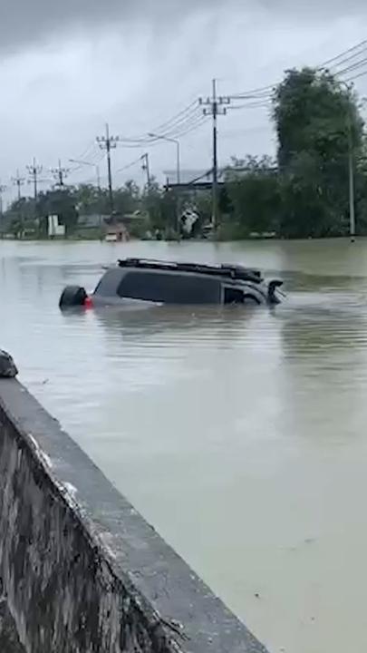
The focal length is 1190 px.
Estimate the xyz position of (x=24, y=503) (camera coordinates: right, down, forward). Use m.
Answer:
(-0.76, 0.84, 5.65)

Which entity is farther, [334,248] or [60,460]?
[334,248]

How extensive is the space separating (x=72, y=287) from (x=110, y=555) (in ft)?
71.5

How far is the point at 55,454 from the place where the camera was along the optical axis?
5.61m

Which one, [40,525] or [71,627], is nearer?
[71,627]

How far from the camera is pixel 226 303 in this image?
23.9 meters

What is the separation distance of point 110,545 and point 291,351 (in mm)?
12424

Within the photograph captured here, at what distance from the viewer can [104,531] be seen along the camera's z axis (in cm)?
432

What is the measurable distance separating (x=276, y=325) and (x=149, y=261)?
19.1ft

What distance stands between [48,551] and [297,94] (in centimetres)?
7699

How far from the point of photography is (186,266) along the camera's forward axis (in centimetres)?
2497

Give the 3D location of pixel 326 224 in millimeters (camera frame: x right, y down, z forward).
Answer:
(9102, -6481, 75562)

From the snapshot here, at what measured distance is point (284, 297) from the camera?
25.5 meters

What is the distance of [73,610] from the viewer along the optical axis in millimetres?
4387

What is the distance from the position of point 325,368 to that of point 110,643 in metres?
10.8

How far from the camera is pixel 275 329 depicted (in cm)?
1972

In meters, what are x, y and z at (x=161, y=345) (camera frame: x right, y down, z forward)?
(-0.32, 0.29, 17.53)

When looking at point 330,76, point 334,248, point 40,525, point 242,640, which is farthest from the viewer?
point 330,76

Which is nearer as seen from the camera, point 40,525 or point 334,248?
point 40,525

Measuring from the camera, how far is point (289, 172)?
254 ft

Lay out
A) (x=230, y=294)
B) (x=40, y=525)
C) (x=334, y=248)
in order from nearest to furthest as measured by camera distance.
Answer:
(x=40, y=525), (x=230, y=294), (x=334, y=248)

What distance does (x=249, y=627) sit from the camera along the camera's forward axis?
5.45 m

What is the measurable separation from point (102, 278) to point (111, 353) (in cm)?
942
